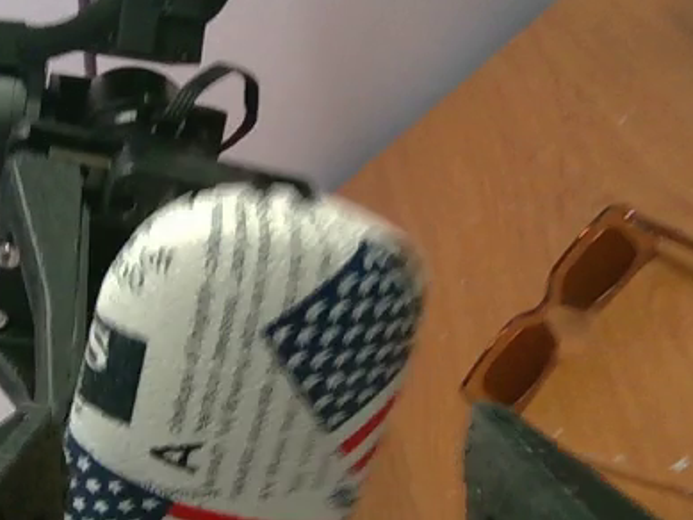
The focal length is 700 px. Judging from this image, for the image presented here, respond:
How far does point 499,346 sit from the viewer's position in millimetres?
430

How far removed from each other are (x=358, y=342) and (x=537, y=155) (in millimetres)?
491

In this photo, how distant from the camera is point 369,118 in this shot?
0.808 m

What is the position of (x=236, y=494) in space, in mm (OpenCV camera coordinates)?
(-20, 41, 124)

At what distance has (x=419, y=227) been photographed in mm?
645

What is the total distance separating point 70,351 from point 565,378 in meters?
0.343

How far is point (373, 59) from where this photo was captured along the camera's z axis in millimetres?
766

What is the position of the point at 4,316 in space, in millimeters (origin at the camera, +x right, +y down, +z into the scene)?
(-99, 17, 192)

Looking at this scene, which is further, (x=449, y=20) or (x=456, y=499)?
(x=449, y=20)

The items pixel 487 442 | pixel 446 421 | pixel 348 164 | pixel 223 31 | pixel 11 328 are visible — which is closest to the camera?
pixel 487 442

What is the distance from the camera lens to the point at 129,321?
110 mm

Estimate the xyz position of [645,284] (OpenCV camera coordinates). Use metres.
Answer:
(0.172, 0.013, 0.434)

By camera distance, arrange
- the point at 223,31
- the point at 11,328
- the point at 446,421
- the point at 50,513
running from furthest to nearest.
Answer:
the point at 223,31, the point at 446,421, the point at 11,328, the point at 50,513

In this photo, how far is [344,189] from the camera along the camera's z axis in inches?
31.67

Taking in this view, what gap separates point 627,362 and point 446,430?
12.5 cm

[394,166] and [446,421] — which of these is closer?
[446,421]

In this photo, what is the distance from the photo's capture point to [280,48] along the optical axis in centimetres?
75.4

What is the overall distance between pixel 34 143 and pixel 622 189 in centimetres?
40.4

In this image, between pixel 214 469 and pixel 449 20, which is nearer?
pixel 214 469

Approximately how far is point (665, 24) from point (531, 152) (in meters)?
0.135

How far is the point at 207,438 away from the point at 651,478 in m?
0.310

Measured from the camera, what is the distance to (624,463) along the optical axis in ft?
1.252

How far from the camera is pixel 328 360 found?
118mm
